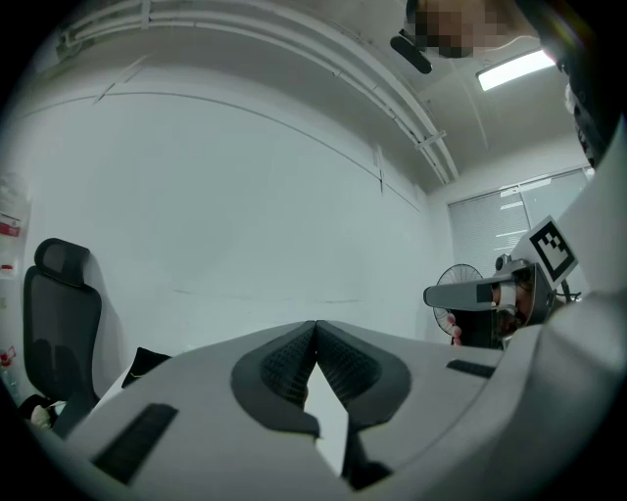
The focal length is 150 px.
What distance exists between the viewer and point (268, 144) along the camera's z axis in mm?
722

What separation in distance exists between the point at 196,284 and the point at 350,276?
80.9 cm

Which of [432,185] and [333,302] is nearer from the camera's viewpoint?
[333,302]

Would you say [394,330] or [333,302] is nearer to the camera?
[333,302]

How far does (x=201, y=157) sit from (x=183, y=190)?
7.55 inches

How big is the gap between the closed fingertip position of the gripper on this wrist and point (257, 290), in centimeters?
59.0

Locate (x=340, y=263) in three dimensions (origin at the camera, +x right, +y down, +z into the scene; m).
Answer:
(0.162, 0.080, 0.872)

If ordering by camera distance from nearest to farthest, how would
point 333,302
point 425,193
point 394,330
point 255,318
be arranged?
1. point 255,318
2. point 333,302
3. point 394,330
4. point 425,193

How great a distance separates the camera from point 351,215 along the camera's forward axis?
3.172 ft

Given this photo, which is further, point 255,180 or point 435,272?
point 435,272

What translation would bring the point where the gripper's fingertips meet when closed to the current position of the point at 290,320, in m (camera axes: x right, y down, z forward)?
(-0.120, 0.292, 0.573)

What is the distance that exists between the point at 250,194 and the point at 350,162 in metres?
0.82

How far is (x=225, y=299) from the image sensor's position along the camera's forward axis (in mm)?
554

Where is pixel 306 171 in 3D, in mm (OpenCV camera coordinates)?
(-42, -472, 825)

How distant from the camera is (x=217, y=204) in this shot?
57.4cm

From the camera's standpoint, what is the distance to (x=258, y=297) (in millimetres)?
624

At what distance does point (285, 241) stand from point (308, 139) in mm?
731

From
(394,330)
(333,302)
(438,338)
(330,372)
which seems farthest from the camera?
(438,338)

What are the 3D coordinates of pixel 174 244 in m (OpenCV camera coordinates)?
(-0.561, -0.025, 0.472)

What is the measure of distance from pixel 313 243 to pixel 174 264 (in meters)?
0.65

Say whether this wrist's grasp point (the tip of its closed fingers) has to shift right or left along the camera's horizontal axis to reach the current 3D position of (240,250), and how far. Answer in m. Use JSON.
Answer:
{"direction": "left", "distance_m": 0.325}

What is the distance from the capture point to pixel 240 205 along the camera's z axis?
2.050 feet

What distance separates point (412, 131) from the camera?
1.07m

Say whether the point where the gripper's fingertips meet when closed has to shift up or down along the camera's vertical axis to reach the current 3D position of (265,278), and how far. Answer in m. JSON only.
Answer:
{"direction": "down", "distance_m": 0.075}

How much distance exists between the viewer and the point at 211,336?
0.50m

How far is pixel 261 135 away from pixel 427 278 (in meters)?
2.15

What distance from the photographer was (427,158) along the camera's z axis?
1.33 m
